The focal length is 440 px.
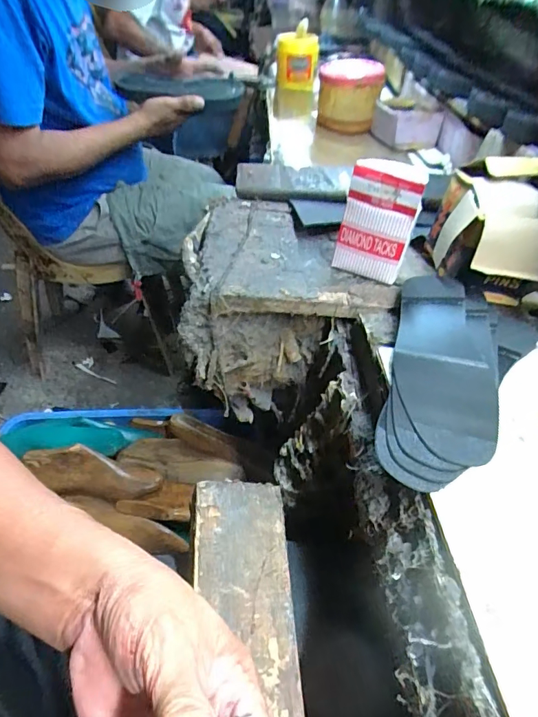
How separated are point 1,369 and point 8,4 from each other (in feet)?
3.049

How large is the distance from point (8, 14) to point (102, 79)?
0.258 metres

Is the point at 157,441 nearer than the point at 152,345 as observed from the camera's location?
Yes

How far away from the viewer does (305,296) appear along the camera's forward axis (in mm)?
461

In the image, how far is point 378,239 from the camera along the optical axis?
468 mm

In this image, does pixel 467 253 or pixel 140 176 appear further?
pixel 140 176

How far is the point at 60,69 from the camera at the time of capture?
78.7 cm

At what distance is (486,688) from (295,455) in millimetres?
286

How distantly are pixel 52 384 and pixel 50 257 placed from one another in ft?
1.435

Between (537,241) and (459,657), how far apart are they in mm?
367

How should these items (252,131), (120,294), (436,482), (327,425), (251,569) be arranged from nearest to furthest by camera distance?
1. (436,482)
2. (251,569)
3. (327,425)
4. (252,131)
5. (120,294)

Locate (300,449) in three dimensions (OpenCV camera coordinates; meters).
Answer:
(0.035, 0.102, 0.495)

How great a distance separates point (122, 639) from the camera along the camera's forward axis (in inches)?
8.31

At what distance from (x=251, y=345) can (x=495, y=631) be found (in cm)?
33.1

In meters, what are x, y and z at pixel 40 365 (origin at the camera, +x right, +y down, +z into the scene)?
(-0.651, 0.019, 1.268)

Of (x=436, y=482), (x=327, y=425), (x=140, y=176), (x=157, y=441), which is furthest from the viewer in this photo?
(x=140, y=176)

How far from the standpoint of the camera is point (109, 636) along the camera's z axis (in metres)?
0.216

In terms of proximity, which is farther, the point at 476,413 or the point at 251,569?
the point at 251,569

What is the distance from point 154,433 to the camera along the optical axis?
2.826 ft

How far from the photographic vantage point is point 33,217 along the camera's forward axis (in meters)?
0.889

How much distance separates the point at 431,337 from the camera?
1.333 ft

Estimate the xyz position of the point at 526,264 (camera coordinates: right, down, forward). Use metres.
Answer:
(0.255, -0.093, 0.439)

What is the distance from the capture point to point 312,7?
1986 mm
